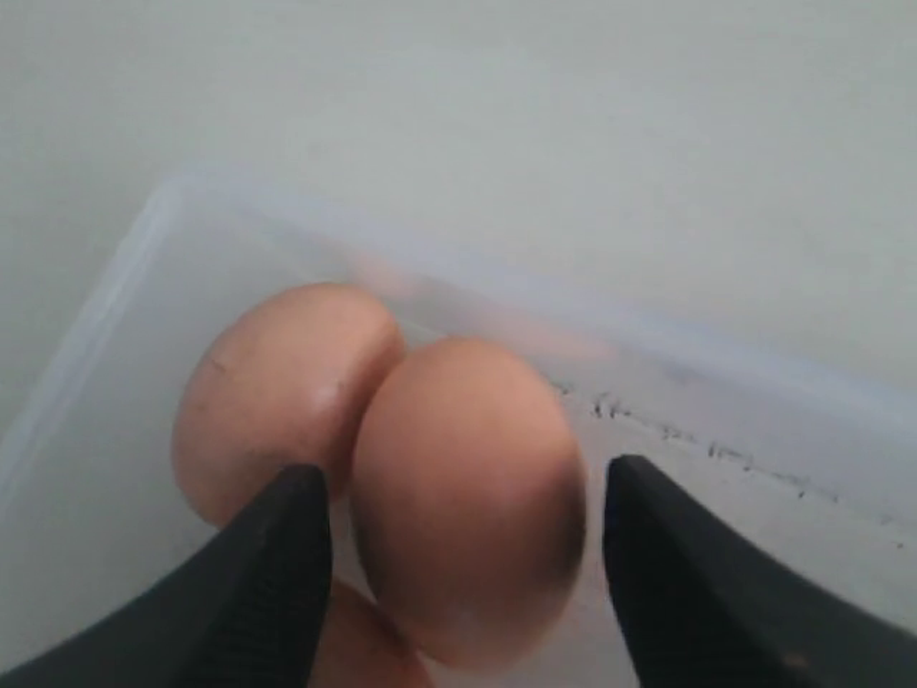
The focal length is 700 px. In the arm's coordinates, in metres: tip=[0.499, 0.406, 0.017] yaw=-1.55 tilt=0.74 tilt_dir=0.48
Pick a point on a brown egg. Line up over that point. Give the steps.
Brown egg: at (469, 493)
Spot straight below the gripper: (466, 515)
Error right in the image ≈ 0.003 m
Error up in the image ≈ 0.003 m
Image right, in the arm's axes = (cos(yaw), sin(yaw)) = (cos(-1.55), sin(-1.55)) = (0.021, -1.000)
Image up, in the arm's axes = (-sin(yaw), cos(yaw)) = (1.000, 0.021)
Move = error right · image right + error up · image up = 0.003 · (0.021, -1.000) + 0.003 · (1.000, 0.021) = (0.003, -0.003) m
New position = tip + move = (0.499, 0.406) + (0.003, -0.003) = (0.502, 0.403) m
Distance to move = √(0.003² + (-0.003)²) = 0.004 m
Already lined up (within 0.02 m)? 0.004 < 0.02, so yes
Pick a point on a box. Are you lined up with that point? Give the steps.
Box: at (797, 450)
Spot straight below the gripper: (466, 515)
Error right in the image ≈ 0.055 m
Error up in the image ≈ 0.013 m
Image right, in the arm's axes = (cos(yaw), sin(yaw)) = (cos(-1.55), sin(-1.55)) = (0.021, -1.000)
Image up, in the arm's axes = (-sin(yaw), cos(yaw)) = (1.000, 0.021)
Move = error right · image right + error up · image up = 0.055 · (0.021, -1.000) + 0.013 · (1.000, 0.021) = (0.014, -0.055) m
New position = tip + move = (0.499, 0.406) + (0.014, -0.055) = (0.513, 0.351) m
Distance to move = √(0.014² + (-0.055)²) = 0.057 m
Lined up (within 0.02 m)? 0.057 ≥ 0.02, so no
